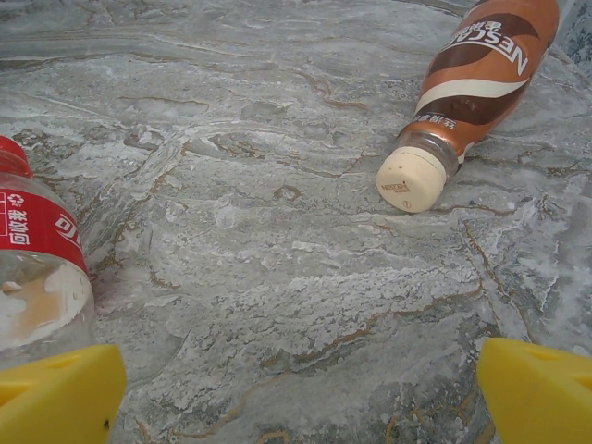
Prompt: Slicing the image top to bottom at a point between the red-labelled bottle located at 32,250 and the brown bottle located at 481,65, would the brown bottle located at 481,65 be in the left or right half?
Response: Right

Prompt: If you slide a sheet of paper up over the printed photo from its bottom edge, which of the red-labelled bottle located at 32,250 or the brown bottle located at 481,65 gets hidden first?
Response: The red-labelled bottle

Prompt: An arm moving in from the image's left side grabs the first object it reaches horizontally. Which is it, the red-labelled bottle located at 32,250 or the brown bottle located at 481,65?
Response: The red-labelled bottle

